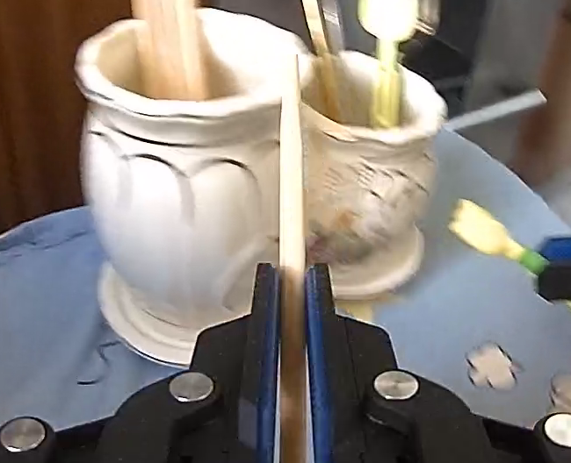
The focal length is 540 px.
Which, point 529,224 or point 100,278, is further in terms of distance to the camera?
point 529,224

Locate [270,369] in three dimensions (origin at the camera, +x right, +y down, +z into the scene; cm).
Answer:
(-0.3, 2.3, 8.9)

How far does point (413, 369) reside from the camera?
28.0 centimetres

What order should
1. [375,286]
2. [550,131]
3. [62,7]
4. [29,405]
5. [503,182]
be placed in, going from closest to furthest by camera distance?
[29,405] → [375,286] → [62,7] → [503,182] → [550,131]

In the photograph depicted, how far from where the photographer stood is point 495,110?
0.719m

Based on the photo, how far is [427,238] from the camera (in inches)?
13.92

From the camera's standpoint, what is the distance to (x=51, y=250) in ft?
0.980

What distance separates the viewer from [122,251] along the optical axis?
0.722 feet

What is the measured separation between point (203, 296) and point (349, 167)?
8.8 cm

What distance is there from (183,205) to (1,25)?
0.271 meters

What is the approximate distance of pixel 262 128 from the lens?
0.626 ft

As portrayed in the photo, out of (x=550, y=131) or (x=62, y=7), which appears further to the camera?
(x=550, y=131)

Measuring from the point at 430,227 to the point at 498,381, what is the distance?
0.406 ft

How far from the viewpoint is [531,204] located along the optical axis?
0.387 meters

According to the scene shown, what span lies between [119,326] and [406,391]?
0.698ft

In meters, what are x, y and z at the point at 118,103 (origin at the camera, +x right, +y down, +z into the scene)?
(-0.058, -0.043, 0.177)

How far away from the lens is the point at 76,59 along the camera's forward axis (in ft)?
1.316

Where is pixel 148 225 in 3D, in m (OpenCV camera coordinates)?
(-0.053, -0.002, 0.205)

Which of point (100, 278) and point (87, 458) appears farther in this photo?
point (100, 278)

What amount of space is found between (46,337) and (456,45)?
0.604 meters

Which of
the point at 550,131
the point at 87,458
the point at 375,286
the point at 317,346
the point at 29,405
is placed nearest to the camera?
the point at 87,458

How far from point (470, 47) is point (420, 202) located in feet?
1.635

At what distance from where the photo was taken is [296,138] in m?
0.147
